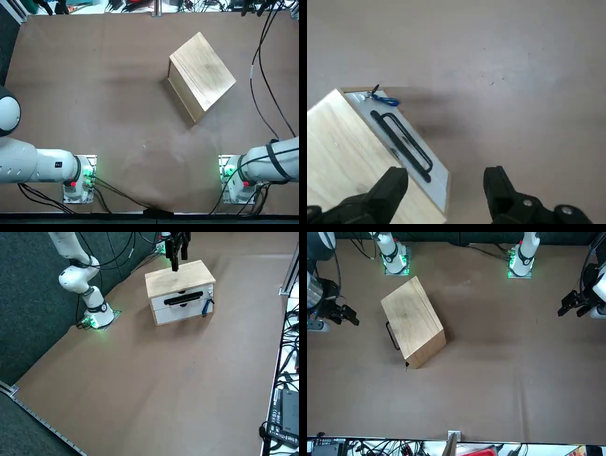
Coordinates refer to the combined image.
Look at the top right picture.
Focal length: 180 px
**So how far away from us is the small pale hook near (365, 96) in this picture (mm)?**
Seen from the camera, the small pale hook near (365, 96) lies at a depth of 406 mm.

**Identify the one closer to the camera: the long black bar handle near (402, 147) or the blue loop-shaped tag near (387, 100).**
The long black bar handle near (402, 147) and the blue loop-shaped tag near (387, 100) differ in depth, and the closer of them is the long black bar handle.

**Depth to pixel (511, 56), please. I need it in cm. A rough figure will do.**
Measured from the camera, pixel (511, 56) is 52 cm away.

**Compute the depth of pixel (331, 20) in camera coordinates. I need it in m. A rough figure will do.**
Pixel (331, 20) has a depth from the camera of 0.51 m.

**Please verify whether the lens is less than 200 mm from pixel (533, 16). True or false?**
False

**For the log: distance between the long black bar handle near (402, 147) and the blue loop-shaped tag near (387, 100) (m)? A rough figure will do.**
As the crow flies, the long black bar handle near (402, 147) to the blue loop-shaped tag near (387, 100) is 0.15 m.

